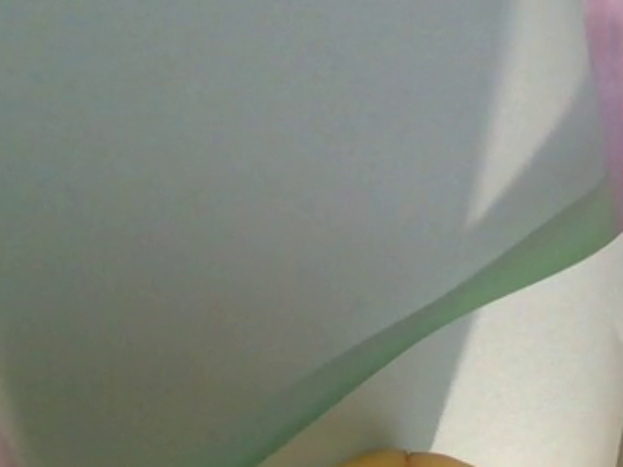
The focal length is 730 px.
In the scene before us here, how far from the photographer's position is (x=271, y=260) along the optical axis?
3.26 inches

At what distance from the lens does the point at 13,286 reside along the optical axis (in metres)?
0.067

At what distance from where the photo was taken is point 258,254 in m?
0.082

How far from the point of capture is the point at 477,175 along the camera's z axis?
0.103 metres

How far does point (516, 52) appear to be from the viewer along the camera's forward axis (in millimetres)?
106

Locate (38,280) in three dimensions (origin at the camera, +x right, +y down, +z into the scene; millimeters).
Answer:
(-24, 4, 68)

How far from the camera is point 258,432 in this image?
0.084 meters

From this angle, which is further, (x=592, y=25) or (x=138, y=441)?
(x=592, y=25)

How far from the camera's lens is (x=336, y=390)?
0.296 ft

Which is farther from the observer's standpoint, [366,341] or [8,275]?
[366,341]

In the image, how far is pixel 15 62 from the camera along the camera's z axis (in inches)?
2.58

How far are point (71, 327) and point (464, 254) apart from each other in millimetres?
55

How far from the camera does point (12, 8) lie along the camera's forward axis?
65 mm

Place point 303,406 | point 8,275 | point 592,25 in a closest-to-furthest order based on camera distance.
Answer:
point 8,275
point 303,406
point 592,25

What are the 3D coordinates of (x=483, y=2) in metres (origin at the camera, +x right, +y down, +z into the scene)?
(0.024, -0.033, 0.101)

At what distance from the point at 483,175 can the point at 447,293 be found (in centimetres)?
1.8

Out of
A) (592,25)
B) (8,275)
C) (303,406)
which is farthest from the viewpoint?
(592,25)

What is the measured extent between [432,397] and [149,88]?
0.055 metres

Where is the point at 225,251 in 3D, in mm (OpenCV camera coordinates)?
(-9, 2, 79)

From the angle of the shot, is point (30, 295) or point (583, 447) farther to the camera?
point (583, 447)

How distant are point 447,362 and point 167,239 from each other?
0.045 meters

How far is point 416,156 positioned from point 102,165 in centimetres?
4.1
